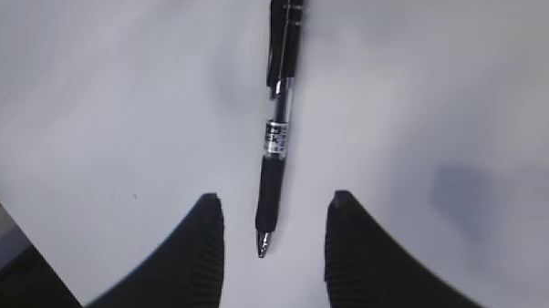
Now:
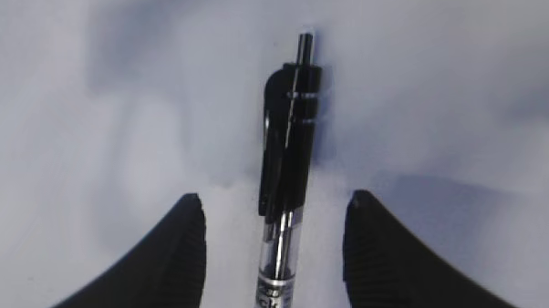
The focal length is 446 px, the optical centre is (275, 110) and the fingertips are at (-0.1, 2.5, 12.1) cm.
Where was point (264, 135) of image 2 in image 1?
[269, 34]
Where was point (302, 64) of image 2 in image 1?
out of view
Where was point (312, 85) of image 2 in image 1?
[299, 0]
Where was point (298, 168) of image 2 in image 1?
[291, 52]
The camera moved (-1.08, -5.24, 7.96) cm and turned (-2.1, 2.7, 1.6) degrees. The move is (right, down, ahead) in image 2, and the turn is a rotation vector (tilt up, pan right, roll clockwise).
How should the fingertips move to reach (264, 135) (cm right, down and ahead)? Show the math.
In image 1: (269, 34)
Lens distortion: small
With the camera's turn undone = (269, 34) rotated by (2.1, -2.7, -1.6) degrees = (245, 17)
Parallax in y = 17 - 135 = -118 px
Pixels from centre = 17 - 110 = -93 px
Depth = (focal length * move down - pixels from centre * move ahead) / parallax = (446 * (-5.24) - (-93) * 7.96) / (-118) = (-2337.04 - (-740.28)) / (-118) = -1596.76 / (-118) = 13.5 cm
Right of the camera = (x - centre x) * depth / focal length = (264 - 275) * 13.5 / 446 = -0.3 cm
Down from the camera = (y - centre y) * depth / focal length = (135 - 110) * 13.5 / 446 = 0.8 cm
From the fingertips = (right, down, depth) - fingertips = (-0.3, 0.8, 13.5) - (-0.1, 2.5, 12.1) = (-0.2, -1.7, 1.4) cm
Between the fingers? no
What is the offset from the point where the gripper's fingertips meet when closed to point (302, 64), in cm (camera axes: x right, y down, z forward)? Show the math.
In image 1: out of view, so can't triangulate
Depth by eye ~ 13.0 cm
Right of the camera = (x - centre x) * depth / focal length = (302 - 275) * 13.0 / 446 = 0.8 cm
Down from the camera = (y - centre y) * depth / focal length = (64 - 110) * 13.0 / 446 = -1.3 cm
From the fingertips = (right, down, depth) - fingertips = (0.8, -1.3, 13.0) - (-0.1, 2.5, 12.1) = (0.9, -3.8, 0.9) cm
Between the fingers? no
